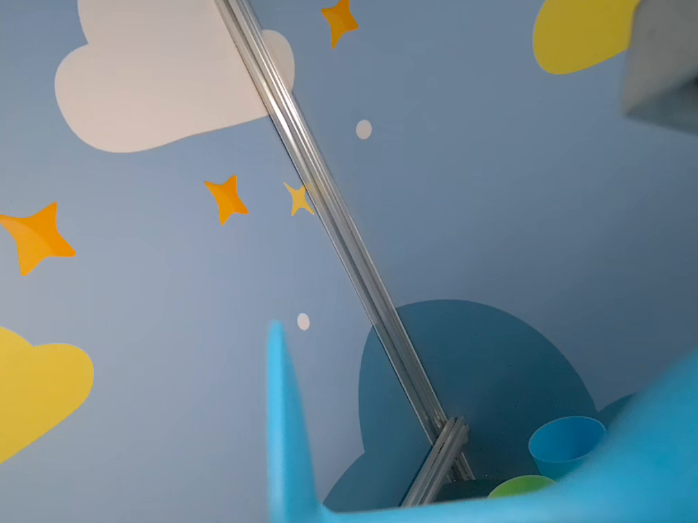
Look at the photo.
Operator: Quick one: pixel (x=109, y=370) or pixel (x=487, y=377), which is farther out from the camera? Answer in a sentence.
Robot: I'd go with pixel (x=487, y=377).
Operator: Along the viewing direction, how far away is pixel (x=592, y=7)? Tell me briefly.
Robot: 567 mm, roughly.
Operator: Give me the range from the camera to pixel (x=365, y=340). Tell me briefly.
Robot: About 777 mm.
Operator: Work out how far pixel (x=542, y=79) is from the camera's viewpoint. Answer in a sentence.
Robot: It's 607 mm away.
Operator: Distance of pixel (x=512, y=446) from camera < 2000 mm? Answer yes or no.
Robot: Yes
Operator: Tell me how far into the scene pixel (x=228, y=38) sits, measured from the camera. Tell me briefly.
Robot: 727 mm.
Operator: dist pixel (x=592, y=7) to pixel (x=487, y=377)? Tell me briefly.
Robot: Straight line: 474 mm.
